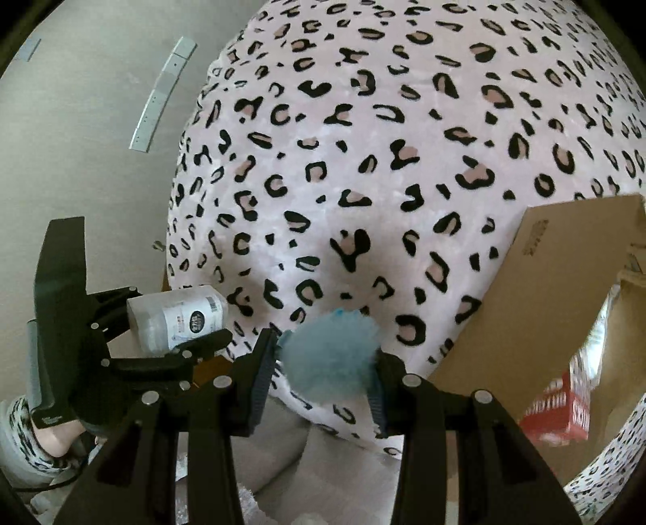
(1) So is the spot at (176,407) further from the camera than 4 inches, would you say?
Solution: No
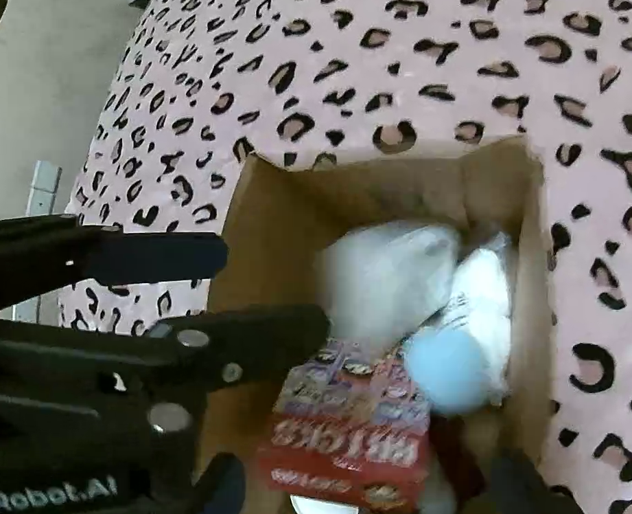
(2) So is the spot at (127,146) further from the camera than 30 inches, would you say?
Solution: No
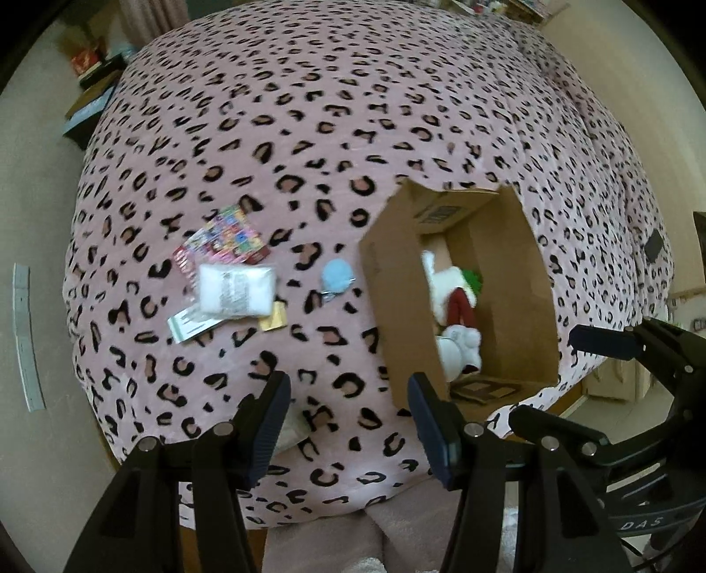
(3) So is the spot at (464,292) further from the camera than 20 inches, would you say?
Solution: No
